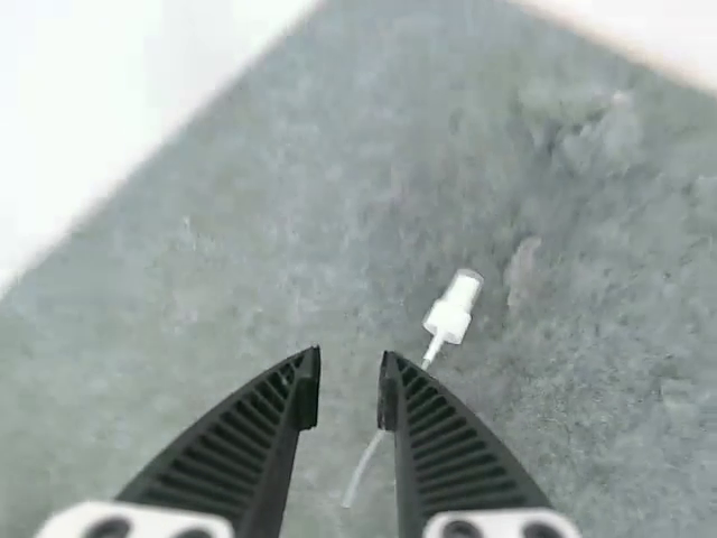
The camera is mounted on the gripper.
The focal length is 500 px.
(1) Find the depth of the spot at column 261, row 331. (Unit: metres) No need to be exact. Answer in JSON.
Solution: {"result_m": 0.35}
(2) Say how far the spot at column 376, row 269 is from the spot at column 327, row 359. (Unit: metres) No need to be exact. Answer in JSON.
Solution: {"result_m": 0.07}
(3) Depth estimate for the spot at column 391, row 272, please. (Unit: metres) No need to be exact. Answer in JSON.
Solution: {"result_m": 0.36}
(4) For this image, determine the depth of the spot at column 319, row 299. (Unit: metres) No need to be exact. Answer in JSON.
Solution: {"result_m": 0.36}
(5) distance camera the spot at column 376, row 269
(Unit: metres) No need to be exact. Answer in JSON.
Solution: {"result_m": 0.36}
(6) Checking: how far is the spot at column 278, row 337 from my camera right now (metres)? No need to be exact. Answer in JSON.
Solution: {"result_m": 0.35}
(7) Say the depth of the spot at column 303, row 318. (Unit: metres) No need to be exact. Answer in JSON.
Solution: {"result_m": 0.35}
